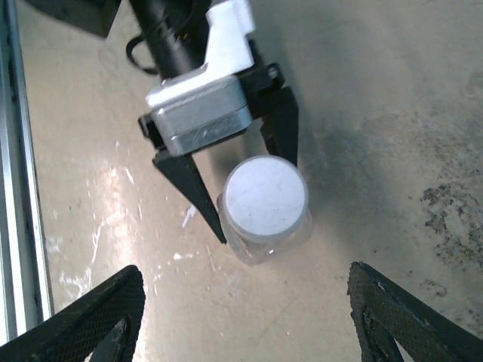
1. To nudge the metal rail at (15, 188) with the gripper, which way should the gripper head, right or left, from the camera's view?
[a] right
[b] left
b
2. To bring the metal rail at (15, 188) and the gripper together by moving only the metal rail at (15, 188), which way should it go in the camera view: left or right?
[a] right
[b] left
a
